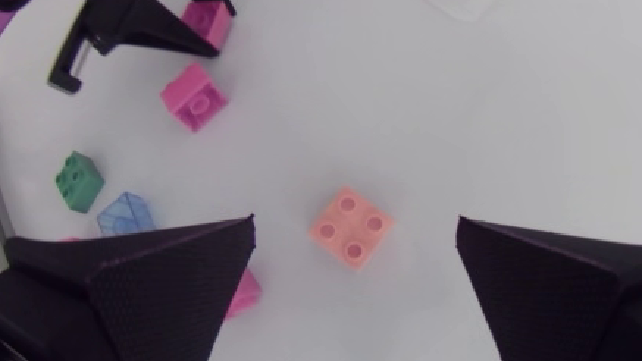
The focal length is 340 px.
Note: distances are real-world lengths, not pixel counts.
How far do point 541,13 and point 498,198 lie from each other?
0.154 metres

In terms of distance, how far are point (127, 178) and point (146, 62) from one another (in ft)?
0.308

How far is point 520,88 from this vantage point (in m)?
0.181

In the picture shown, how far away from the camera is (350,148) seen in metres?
0.189

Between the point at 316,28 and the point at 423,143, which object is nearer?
the point at 423,143

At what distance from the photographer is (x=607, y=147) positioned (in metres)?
0.163

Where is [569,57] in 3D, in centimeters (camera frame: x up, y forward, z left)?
(8.5, 18.0, -17.8)

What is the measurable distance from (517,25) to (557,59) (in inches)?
1.52

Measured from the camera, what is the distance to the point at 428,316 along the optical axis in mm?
163

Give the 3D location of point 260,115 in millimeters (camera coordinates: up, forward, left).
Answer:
(40, 203, 38)

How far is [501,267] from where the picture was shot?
7.4 cm

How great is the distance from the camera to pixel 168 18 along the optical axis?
0.166 metres

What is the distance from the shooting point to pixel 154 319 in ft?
0.188

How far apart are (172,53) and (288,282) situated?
0.186 m

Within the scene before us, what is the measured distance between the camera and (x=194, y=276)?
0.073 metres

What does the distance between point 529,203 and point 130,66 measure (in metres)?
0.305

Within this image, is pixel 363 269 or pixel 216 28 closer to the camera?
pixel 363 269

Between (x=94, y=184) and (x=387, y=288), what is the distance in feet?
0.678

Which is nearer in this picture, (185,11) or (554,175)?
(554,175)

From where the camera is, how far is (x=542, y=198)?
16.5 centimetres

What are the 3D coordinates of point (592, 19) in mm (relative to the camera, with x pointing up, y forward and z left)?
(128, 183, -223)
